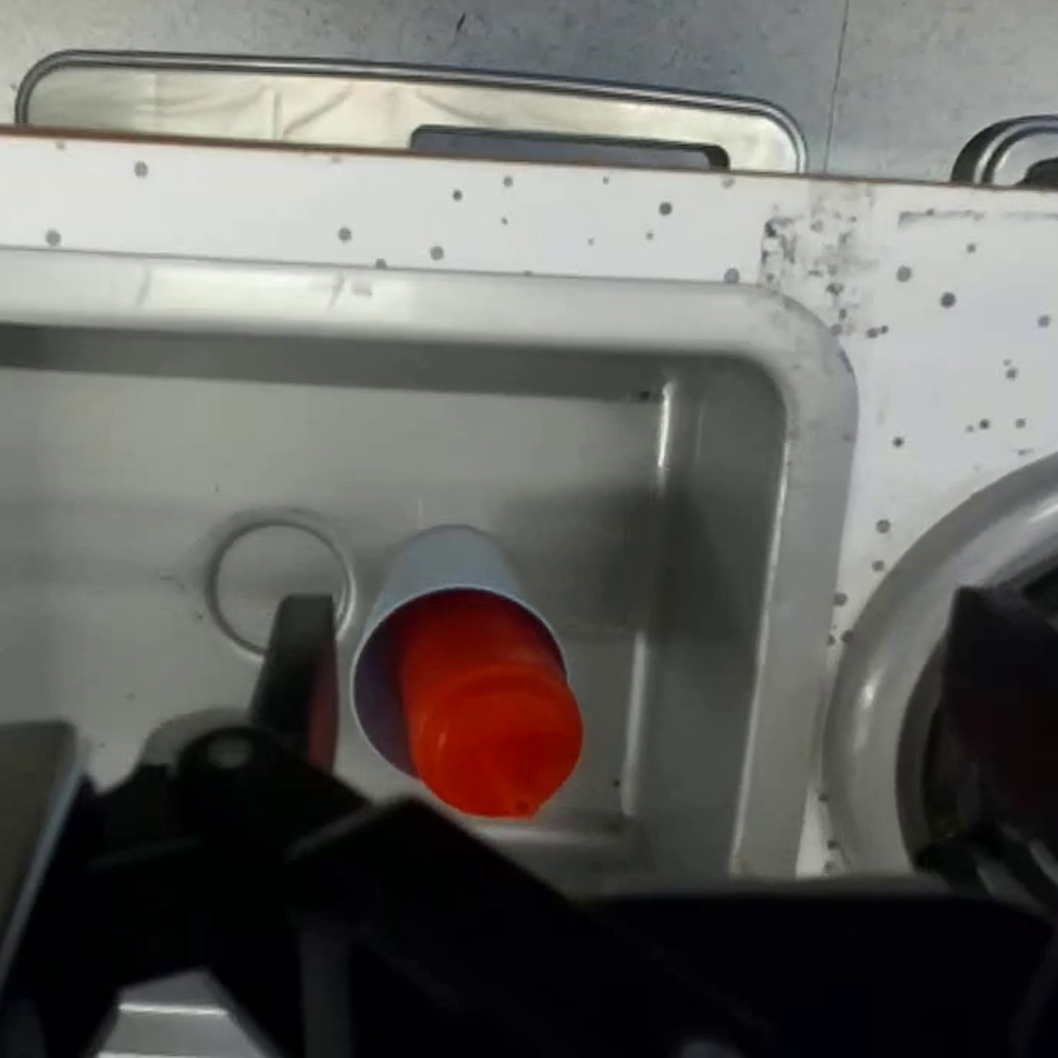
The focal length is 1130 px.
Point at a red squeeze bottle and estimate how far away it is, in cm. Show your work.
Location: (486, 694)
Endpoints: (407, 718), (569, 689)
Size in the image = √((569 - 407)² + (718 - 689)²) = 165 px
True size ≈ 3.3 cm
Depth = focal length · true size / size in the image = 1130 · 3.3 / 165 = 22.6 cm
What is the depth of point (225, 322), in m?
0.230
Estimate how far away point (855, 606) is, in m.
0.245
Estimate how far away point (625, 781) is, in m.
0.325
